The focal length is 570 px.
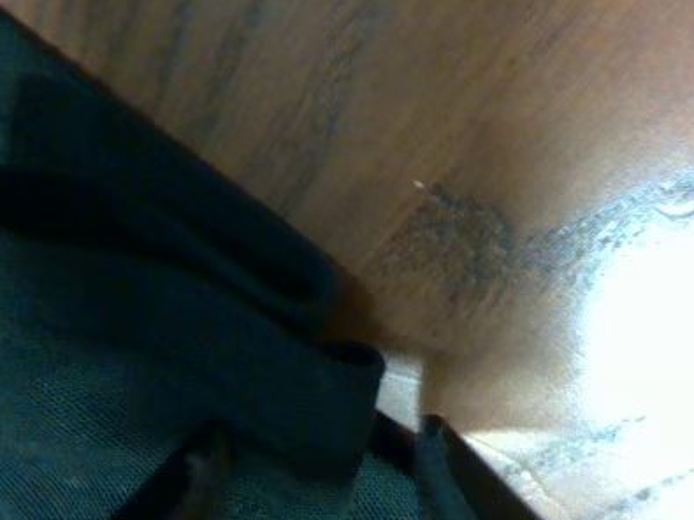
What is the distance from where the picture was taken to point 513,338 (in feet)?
0.306

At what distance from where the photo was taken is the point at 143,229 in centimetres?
9.2

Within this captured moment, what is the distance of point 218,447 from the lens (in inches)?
3.39

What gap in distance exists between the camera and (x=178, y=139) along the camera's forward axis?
0.091m

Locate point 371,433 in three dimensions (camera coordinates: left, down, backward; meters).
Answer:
(-0.004, 0.031, -0.103)

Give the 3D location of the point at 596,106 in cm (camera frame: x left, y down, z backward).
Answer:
(-3.3, -2.1, -7.8)

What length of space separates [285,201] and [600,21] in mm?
50

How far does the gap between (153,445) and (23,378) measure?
0.079ft

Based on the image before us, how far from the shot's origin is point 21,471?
0.316ft

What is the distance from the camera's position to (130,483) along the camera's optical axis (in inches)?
3.68

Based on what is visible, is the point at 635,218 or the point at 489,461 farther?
the point at 489,461

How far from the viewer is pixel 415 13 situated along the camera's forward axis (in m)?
0.077

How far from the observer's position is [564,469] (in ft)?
0.331

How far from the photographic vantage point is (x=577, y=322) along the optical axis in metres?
0.090

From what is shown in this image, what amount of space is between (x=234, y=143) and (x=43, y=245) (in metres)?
0.033

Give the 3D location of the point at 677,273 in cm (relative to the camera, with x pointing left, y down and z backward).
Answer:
(-4.7, 0.2, -8.4)

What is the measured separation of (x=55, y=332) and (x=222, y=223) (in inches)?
1.24

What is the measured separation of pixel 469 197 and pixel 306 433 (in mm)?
45

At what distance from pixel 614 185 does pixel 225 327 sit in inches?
2.41
